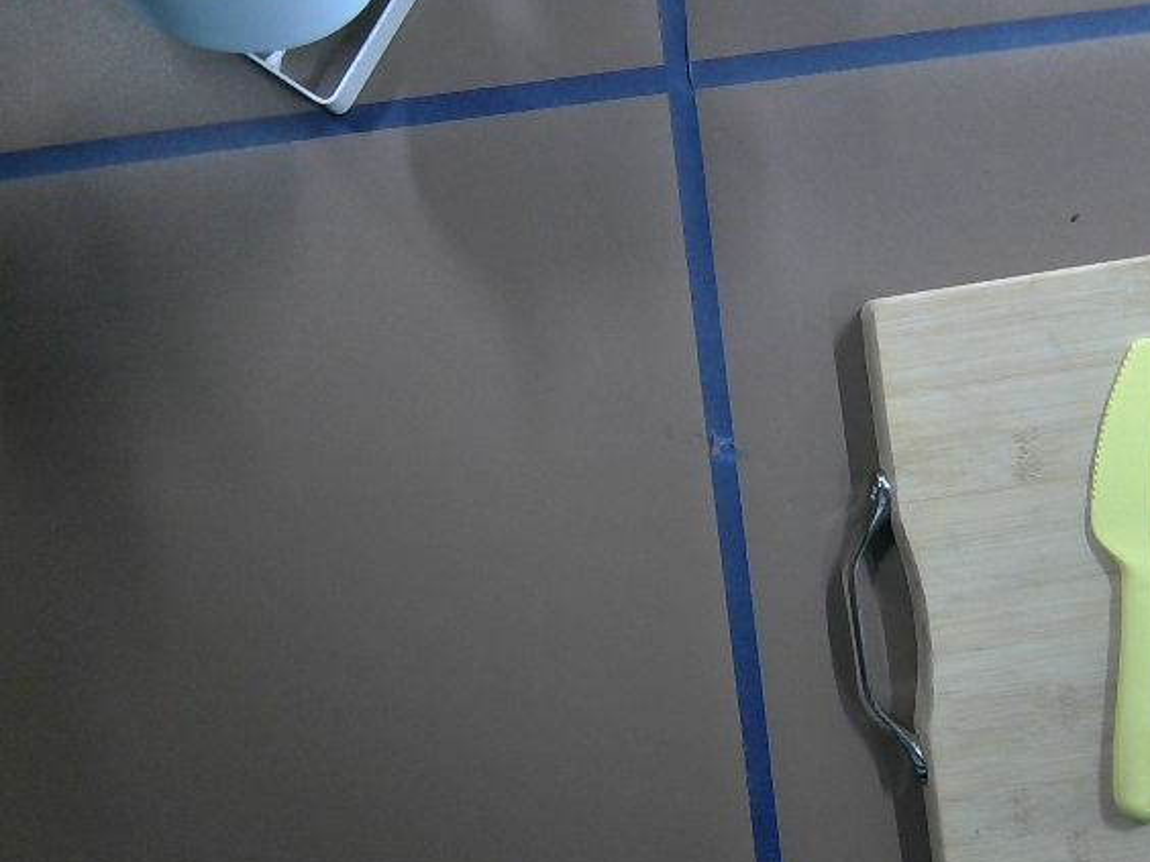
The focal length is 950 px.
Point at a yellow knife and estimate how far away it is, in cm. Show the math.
Location: (1126, 465)
Endpoints: (1124, 358), (1140, 820)
Size in pixels = √((1140 - 1124)² + (820 - 358)²) = 462 px
Actual size ≈ 16.6 cm
Depth = focal length · actual size / size in pixels = 950 · 16.6 / 462 = 34.1 cm
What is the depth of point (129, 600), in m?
0.35
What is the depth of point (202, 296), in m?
0.34
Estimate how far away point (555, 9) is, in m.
0.34
